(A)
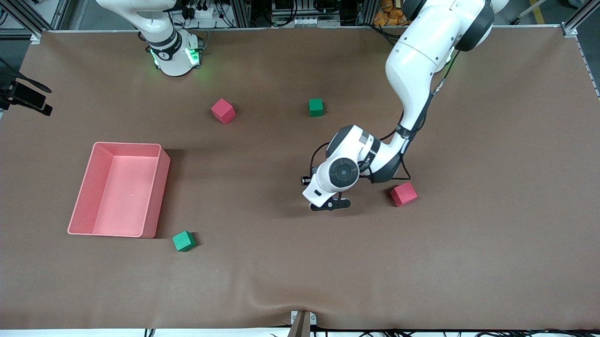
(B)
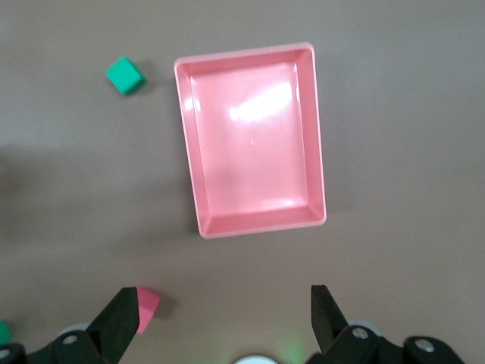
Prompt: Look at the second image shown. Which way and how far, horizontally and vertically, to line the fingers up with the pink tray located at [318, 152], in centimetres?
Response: Right 15.0 centimeters, then up 7.3 centimeters.

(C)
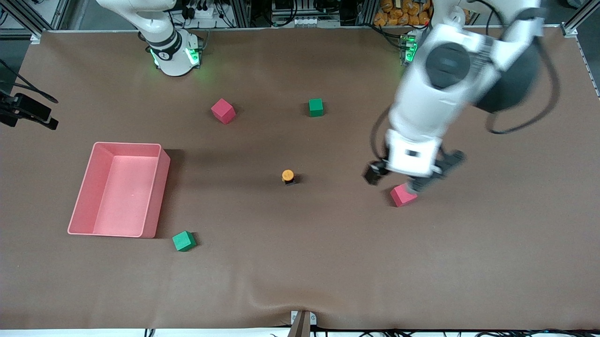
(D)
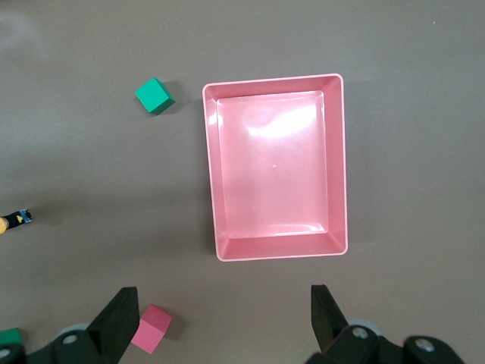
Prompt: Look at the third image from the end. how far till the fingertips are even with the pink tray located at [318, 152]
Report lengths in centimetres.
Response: ~38.0 centimeters.

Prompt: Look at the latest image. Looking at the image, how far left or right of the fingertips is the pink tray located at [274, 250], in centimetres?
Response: Right 7.3 centimeters.

